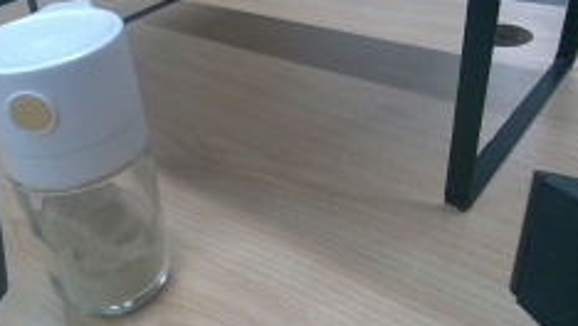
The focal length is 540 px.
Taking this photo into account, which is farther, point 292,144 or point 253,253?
point 292,144

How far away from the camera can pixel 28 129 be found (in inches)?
8.01

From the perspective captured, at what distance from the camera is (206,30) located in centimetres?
61.3

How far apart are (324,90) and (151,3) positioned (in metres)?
0.353

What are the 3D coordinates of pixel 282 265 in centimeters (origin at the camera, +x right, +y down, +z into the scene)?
(-0.5, 5.8, 31.0)

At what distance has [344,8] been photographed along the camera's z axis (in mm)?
638

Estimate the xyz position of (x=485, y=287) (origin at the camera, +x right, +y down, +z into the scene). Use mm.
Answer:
(99, 64, 294)

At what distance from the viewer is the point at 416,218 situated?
1.111 ft

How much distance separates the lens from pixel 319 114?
445 mm

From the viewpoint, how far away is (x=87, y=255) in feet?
0.813

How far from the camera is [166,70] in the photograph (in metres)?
0.531

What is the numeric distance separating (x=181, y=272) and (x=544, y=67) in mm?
365

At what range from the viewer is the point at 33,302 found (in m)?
0.288

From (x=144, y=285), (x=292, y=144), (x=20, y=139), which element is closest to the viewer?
(x=20, y=139)

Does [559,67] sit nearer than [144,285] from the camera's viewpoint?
No

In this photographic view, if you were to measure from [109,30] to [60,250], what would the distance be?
4.27 inches

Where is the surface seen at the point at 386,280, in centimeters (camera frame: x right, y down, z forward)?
(5.1, 6.3, 30.0)

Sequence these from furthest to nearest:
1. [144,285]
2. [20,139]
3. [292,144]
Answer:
[292,144]
[144,285]
[20,139]

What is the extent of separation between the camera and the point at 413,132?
0.417 metres

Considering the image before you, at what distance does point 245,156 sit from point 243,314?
0.476 ft

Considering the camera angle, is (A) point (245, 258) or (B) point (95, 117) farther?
(A) point (245, 258)

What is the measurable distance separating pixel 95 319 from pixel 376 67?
0.341 metres
